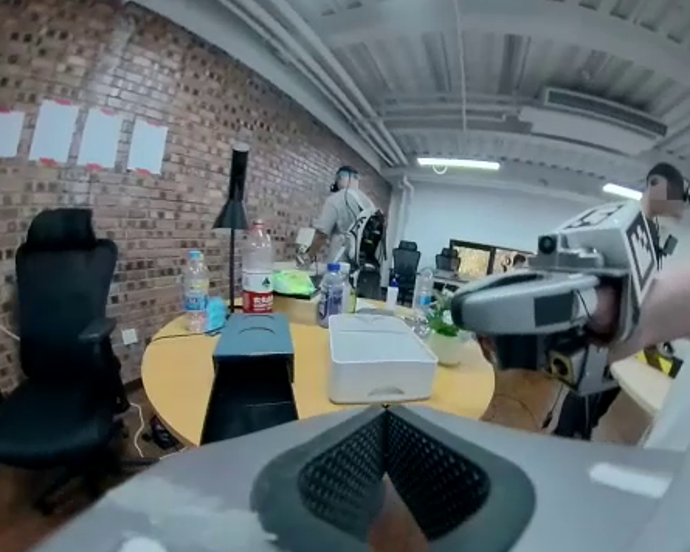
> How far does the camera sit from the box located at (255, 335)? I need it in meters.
0.484
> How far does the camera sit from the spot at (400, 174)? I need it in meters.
3.708
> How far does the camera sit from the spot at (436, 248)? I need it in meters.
3.954
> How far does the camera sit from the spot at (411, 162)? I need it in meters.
3.618
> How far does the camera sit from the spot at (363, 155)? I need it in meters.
3.150
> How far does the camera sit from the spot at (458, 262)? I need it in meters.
3.632
